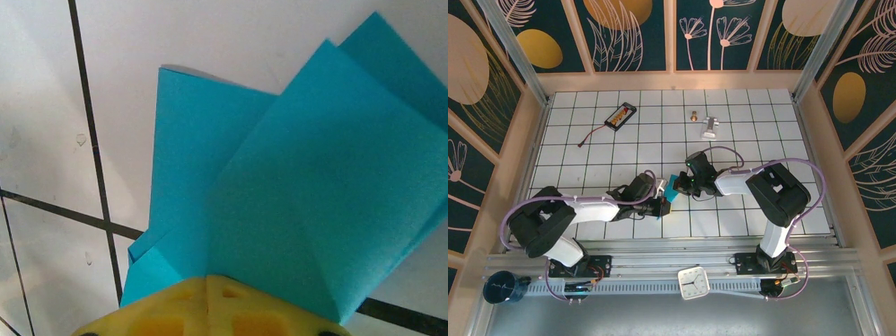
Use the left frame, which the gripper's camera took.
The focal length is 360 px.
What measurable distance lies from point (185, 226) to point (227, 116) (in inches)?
1.20

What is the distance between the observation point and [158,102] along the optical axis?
8.8 centimetres

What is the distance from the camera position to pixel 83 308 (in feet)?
0.487

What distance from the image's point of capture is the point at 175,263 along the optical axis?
0.093 metres

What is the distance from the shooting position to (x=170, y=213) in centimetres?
9.3

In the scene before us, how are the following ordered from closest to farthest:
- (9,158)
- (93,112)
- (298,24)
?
1. (298,24)
2. (93,112)
3. (9,158)

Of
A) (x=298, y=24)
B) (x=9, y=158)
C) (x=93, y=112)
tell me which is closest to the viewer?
(x=298, y=24)

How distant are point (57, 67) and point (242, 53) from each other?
3.00 inches

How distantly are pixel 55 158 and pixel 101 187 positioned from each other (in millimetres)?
31

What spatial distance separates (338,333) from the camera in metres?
0.064

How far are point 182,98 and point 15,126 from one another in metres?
0.106

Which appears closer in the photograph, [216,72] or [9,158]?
[216,72]

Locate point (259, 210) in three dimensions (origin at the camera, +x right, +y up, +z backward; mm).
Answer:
(7, -9, -73)

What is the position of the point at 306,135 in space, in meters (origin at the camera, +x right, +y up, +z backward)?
(0.015, 0.006, -0.064)

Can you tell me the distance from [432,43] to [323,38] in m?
0.017

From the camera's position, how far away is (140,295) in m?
0.105

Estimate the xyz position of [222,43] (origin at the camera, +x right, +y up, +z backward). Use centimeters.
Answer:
(0.0, 2.6, -7.5)

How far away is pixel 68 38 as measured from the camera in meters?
0.109

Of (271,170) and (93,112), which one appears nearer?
(271,170)

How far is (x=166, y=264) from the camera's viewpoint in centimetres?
9.5

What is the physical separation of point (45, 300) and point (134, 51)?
0.146 meters

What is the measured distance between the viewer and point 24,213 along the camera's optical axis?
0.166 metres
